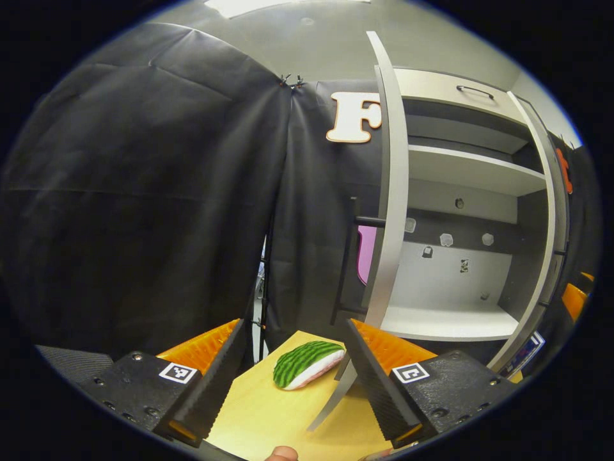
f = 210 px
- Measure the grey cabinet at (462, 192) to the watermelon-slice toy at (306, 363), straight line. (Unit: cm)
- It's about 72.7 cm.
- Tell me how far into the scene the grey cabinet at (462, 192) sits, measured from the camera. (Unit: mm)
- 497 mm from the camera.
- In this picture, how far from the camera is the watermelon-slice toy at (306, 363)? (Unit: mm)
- 439 mm.
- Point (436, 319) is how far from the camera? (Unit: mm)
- It's 397 mm away.
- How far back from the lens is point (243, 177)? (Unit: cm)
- Looks like 56.8 cm.
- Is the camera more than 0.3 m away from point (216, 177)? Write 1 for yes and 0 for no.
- 1
